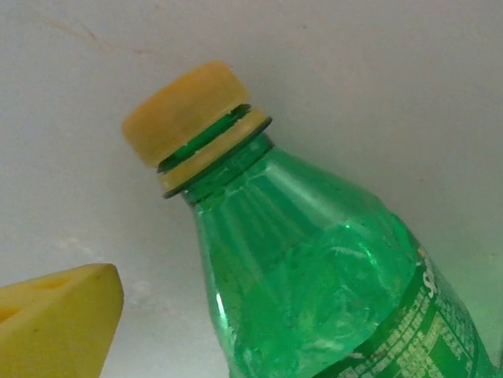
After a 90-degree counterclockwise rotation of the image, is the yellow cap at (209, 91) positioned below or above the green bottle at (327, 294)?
below

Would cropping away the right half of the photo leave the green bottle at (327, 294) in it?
no

